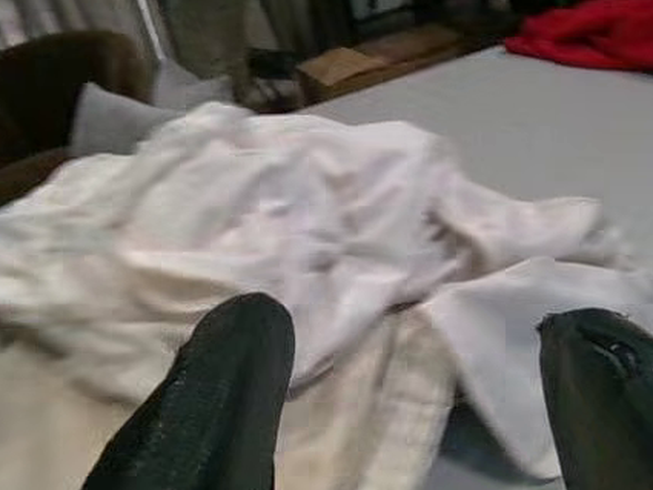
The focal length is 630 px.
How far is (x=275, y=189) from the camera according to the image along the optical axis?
1.039ft

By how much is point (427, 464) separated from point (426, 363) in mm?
46

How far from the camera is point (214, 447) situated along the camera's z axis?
0.209ft

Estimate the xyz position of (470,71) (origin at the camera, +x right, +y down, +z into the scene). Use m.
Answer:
(0.184, -0.220, 0.796)

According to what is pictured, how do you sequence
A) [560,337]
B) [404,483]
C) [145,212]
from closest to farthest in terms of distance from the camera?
[560,337] < [404,483] < [145,212]

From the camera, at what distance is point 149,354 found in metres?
0.283

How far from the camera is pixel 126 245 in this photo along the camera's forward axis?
0.310m

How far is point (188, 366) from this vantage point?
3.02 inches

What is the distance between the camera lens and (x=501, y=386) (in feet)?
0.866

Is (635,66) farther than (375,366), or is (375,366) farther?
(635,66)

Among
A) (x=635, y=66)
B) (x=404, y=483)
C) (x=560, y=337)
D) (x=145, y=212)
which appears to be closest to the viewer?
(x=560, y=337)

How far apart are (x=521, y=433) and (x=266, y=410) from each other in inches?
8.12

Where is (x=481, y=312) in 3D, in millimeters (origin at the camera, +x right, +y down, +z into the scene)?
(70, 31, 275)

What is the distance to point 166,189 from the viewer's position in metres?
0.333

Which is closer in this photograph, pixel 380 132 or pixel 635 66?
pixel 380 132

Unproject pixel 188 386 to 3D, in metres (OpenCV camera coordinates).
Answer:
(-0.016, 0.016, 0.072)

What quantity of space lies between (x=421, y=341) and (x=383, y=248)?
0.198 ft

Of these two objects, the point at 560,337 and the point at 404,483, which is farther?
the point at 404,483

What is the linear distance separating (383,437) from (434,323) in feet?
0.177

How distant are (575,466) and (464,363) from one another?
176 millimetres

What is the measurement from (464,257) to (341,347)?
0.259ft

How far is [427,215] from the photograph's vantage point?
330 millimetres

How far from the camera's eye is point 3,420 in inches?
11.32
